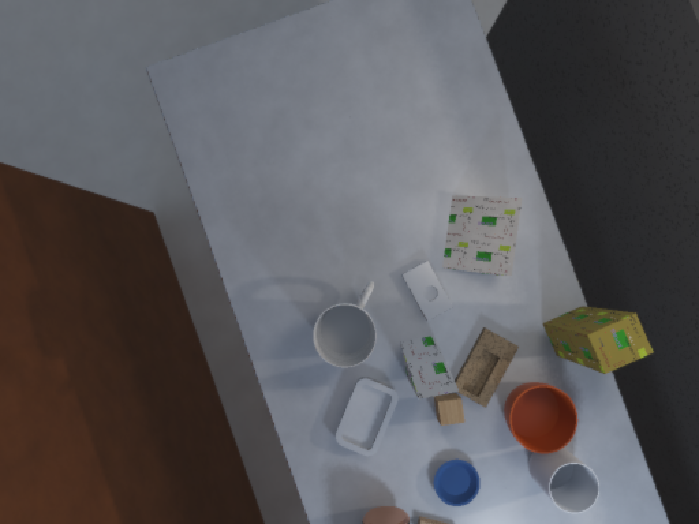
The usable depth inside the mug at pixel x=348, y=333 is 7.6 cm.
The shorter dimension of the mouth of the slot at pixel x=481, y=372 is 2.7 cm.
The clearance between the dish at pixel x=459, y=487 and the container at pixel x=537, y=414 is 7.4 cm.
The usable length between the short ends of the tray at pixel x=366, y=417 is 8.7 cm.
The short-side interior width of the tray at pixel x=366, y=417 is 4.8 cm.
